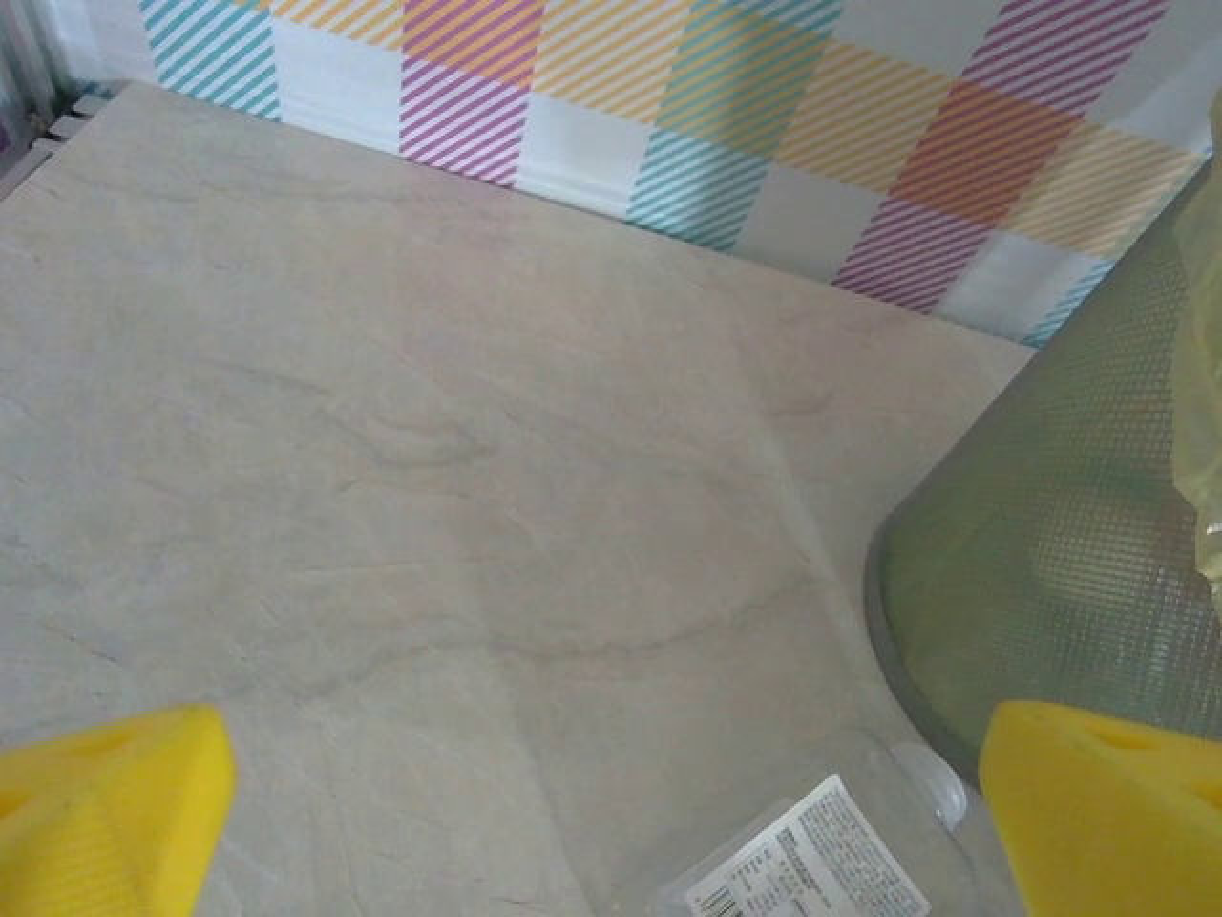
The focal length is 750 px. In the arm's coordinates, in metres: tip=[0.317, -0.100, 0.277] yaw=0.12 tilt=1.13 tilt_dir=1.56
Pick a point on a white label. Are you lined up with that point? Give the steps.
White label: pixel (816, 864)
Spot straight below the gripper: below the image
Gap right in the image ≈ 0.141 m
Gap up in the image ≈ 0.024 m
Image right, in the arm's axes = (cos(yaw), sin(yaw)) = (cos(0.12), sin(0.12)) = (0.993, 0.120)
Image up, in the arm's axes = (-sin(yaw), cos(yaw)) = (-0.120, 0.993)
Move = gap right × image right + gap up × image up = 0.141 × (0.993, 0.120) + 0.024 × (-0.120, 0.993) = (0.137, 0.041) m
New position = tip + move = (0.317, -0.100) + (0.137, 0.041) = (0.454, -0.059) m
Distance to move = √(0.137² + 0.041²) = 0.143 m
Lined up (within 0.02 m)? 0.143 ≥ 0.02, so no
